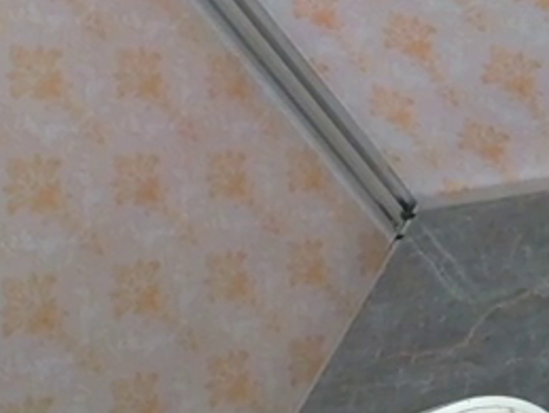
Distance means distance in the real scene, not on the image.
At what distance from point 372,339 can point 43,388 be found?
0.896ft

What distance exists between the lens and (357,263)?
2.856 ft

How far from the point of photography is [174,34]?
772mm

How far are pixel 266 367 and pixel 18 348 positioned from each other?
23.7 centimetres

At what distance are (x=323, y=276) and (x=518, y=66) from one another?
0.292 meters

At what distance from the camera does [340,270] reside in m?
0.855

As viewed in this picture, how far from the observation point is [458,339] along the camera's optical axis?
0.640 metres

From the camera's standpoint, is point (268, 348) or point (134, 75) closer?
point (134, 75)

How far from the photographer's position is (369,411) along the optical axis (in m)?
0.646

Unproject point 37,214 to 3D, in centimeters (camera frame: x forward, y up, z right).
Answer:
(67.5, -0.6, -19.1)

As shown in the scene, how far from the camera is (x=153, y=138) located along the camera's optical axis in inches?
29.35

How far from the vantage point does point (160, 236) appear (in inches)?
29.10

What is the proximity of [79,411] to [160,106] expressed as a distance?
272mm

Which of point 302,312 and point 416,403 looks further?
point 302,312

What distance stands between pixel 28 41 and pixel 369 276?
0.417m

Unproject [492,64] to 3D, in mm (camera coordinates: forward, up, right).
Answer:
(692, 120, 185)

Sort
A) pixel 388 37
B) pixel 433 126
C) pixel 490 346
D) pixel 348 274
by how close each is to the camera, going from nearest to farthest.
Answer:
pixel 490 346, pixel 388 37, pixel 433 126, pixel 348 274

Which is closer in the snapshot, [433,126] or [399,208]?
[433,126]

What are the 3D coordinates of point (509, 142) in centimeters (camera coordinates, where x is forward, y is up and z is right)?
(74.9, 5.8, 21.5)

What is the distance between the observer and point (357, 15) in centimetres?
73.8

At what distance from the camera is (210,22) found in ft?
2.602

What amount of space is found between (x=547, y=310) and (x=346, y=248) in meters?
0.298

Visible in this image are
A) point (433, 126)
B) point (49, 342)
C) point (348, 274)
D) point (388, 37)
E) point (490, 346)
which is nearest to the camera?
point (490, 346)
